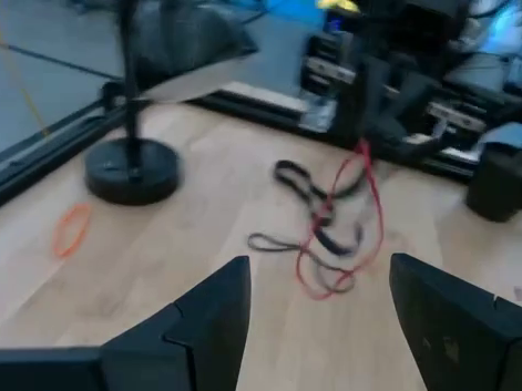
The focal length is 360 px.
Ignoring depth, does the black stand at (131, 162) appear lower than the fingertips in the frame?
no
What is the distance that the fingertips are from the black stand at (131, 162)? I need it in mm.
432 millimeters
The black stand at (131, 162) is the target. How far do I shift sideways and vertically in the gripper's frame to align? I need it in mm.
left 217 millimeters, then down 56 millimeters
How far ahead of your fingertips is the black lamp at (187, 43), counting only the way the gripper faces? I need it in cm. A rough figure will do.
25 centimeters
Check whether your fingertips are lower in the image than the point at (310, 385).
no
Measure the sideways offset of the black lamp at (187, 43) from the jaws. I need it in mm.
left 97 millimeters
